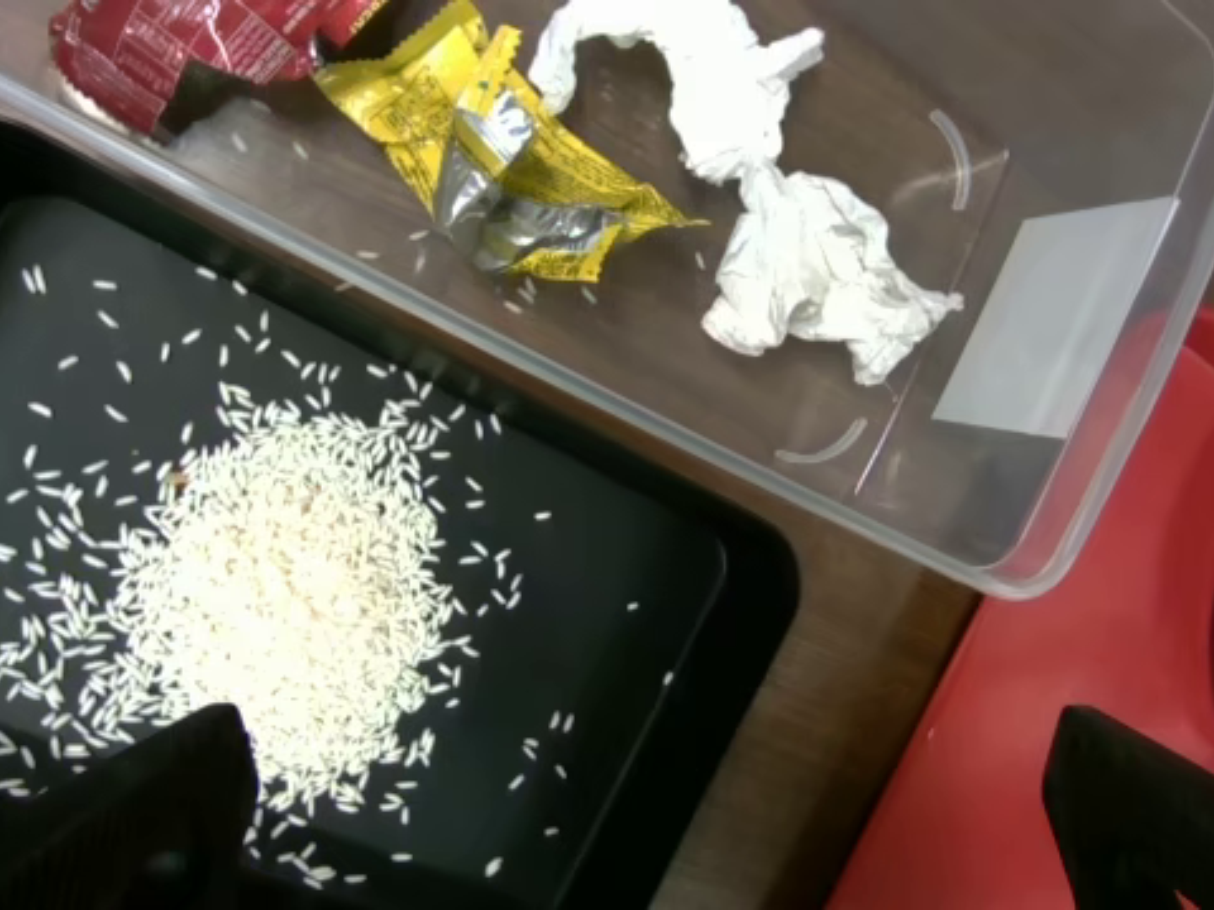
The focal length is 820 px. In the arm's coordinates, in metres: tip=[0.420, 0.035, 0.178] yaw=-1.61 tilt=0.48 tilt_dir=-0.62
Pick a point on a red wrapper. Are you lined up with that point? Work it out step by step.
Red wrapper: pixel (130, 41)
Spot straight below the gripper: (497, 527)
Offset right in the picture ≈ -0.097 m
Offset up in the picture ≈ 0.133 m
Picture right, in the arm's axes = (cos(yaw), sin(yaw)) = (cos(-1.61), sin(-1.61)) = (-0.039, -0.999)
Picture up, in the arm's axes = (-sin(yaw), cos(yaw)) = (0.999, -0.039)
Move = offset right × picture right + offset up × picture up = -0.097 × (-0.039, -0.999) + 0.133 × (0.999, -0.039) = (0.137, 0.092) m
Target = tip + move = (0.420, 0.035) + (0.137, 0.092) = (0.557, 0.127) m
Length of the move = √(0.137² + 0.092²) = 0.165 m
Lined up (within 0.02 m)? 0.165 ≥ 0.02, so no
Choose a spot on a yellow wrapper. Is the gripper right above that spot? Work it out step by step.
Yellow wrapper: pixel (428, 99)
Spot straight below the gripper: (497, 527)
Offset right in the picture ≈ -0.022 m
Offset up in the picture ≈ 0.131 m
Picture right, in the arm's axes = (cos(yaw), sin(yaw)) = (cos(-1.61), sin(-1.61)) = (-0.039, -0.999)
Picture up, in the arm's axes = (-sin(yaw), cos(yaw)) = (0.999, -0.039)
Move = offset right × picture right + offset up × picture up = -0.022 × (-0.039, -0.999) + 0.131 × (0.999, -0.039) = (0.132, 0.017) m
Target = tip + move = (0.420, 0.035) + (0.132, 0.017) = (0.552, 0.052) m
Length of the move = √(0.132² + 0.017²) = 0.133 m
Lined up (within 0.02 m)? 0.133 ≥ 0.02, so no
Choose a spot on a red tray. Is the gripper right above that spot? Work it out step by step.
Red tray: pixel (1106, 645)
Spot straight below the gripper: (497, 527)
Offset right in the picture ≈ 0.260 m
Offset up in the picture ≈ -0.060 m
Picture right, in the arm's axes = (cos(yaw), sin(yaw)) = (cos(-1.61), sin(-1.61)) = (-0.039, -0.999)
Picture up, in the arm's axes = (-sin(yaw), cos(yaw)) = (0.999, -0.039)
Move = offset right × picture right + offset up × picture up = 0.260 × (-0.039, -0.999) + (-0.060) × (0.999, -0.039) = (-0.070, -0.257) m
Target = tip + move = (0.420, 0.035) + (-0.070, -0.257) = (0.350, -0.222) m
Length of the move = √((-0.070)² + (-0.257)²) = 0.266 m
Lined up (within 0.02 m)? 0.266 ≥ 0.02, so no
